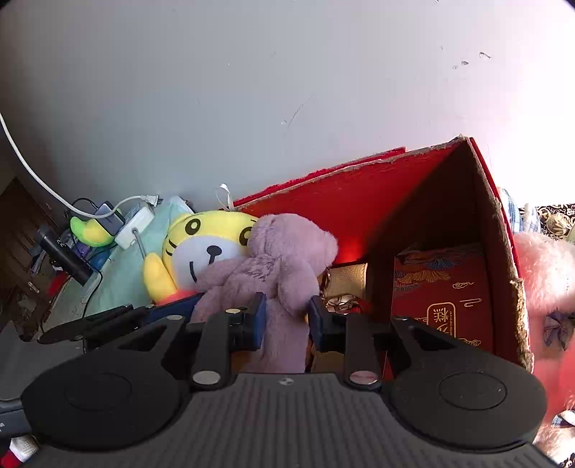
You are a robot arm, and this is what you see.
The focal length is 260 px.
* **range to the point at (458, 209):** 19.3 cm.
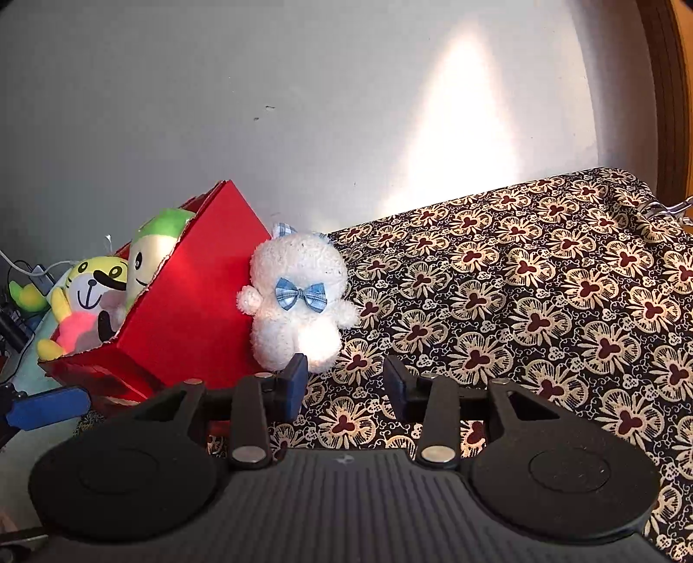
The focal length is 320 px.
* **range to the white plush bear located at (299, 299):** 25.4 cm.
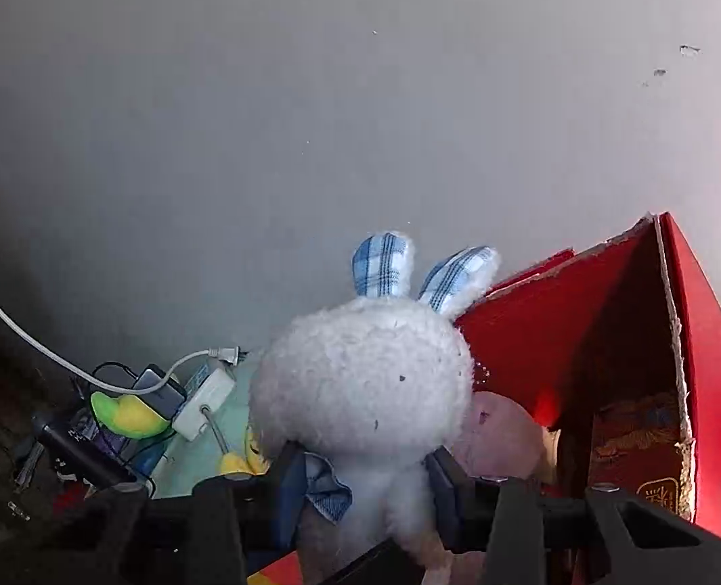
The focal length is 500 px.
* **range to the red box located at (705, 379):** 13.8 cm.
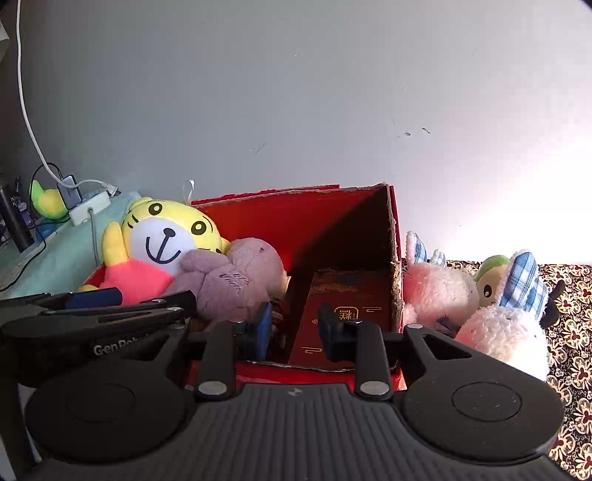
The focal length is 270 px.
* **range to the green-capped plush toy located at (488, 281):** 21.5 cm.
